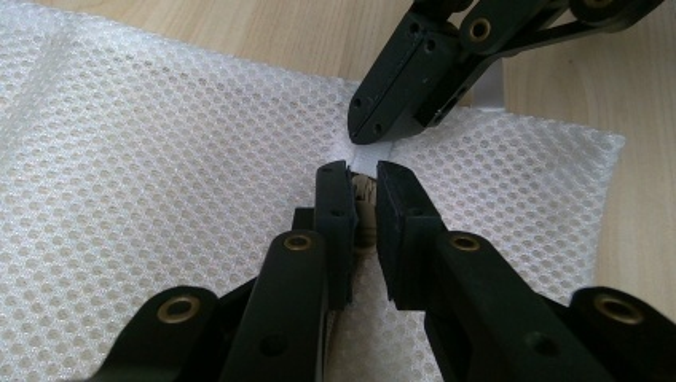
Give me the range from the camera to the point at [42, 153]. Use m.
0.11
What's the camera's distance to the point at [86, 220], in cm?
11
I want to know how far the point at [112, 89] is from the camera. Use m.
0.12
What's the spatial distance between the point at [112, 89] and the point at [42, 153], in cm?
3
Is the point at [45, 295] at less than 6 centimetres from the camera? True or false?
false
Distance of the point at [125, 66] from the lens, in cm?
12
